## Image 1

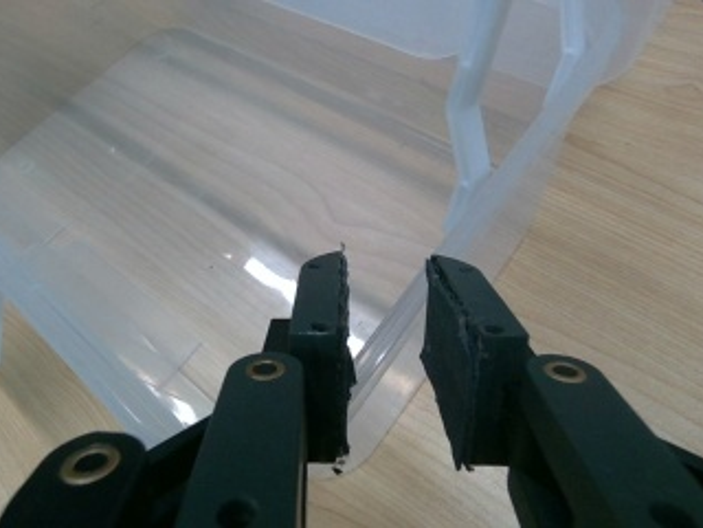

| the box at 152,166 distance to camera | 28 cm. |
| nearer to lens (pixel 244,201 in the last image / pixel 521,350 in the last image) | Pixel 521,350 in the last image. |
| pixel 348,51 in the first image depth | 31 cm. |
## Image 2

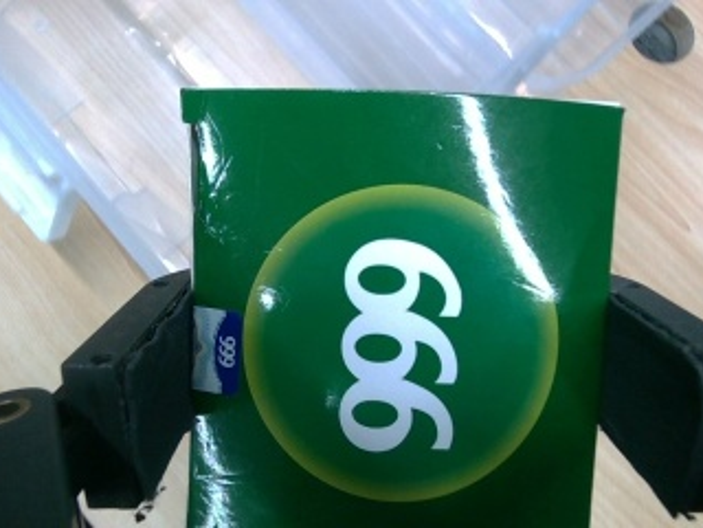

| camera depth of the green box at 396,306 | 8 cm. |
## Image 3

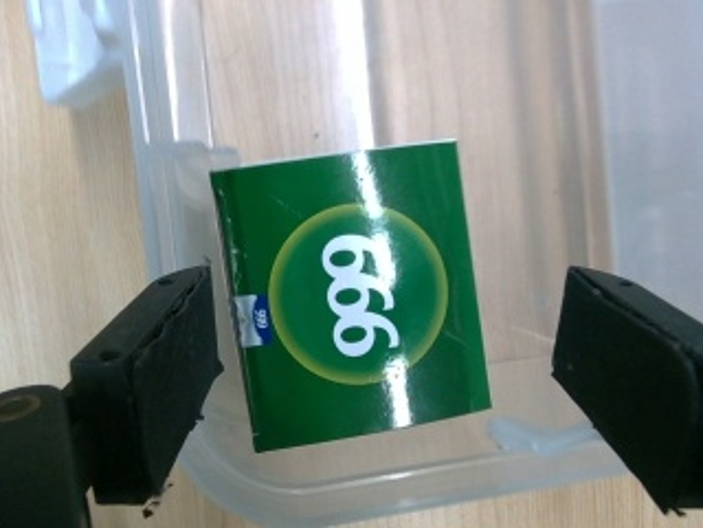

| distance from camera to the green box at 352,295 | 14 cm. |
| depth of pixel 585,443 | 24 cm. |
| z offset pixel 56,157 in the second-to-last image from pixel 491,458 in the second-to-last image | 13 cm. |
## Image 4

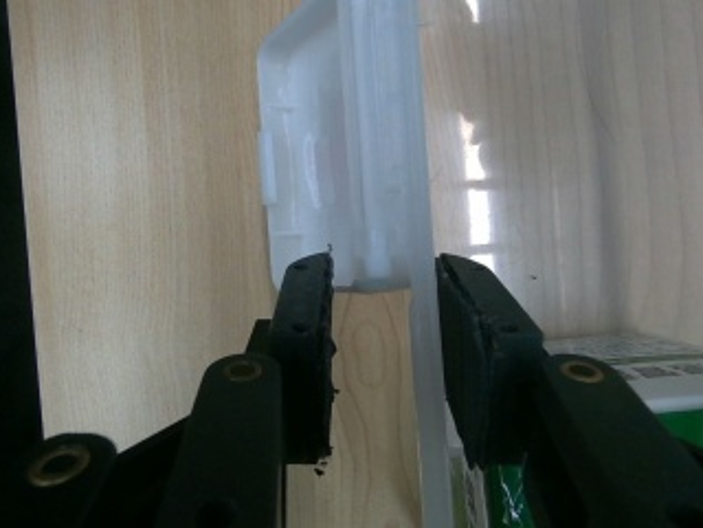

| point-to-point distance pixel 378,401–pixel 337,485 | 4 cm. |
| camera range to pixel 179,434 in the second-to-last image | 8 cm. |
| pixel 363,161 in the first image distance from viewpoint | 26 cm. |
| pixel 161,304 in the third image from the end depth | 8 cm. |
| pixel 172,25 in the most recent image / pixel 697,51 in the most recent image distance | 20 cm. |
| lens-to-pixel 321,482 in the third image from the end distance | 9 cm. |
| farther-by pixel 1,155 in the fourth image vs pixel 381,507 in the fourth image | 3 cm. |
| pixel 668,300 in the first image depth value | 20 cm. |
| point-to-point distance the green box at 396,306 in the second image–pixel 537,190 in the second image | 3 cm. |
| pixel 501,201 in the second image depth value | 8 cm. |
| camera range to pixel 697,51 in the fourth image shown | 18 cm. |
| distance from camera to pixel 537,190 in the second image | 8 cm. |
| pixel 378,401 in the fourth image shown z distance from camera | 18 cm. |
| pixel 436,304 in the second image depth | 8 cm. |
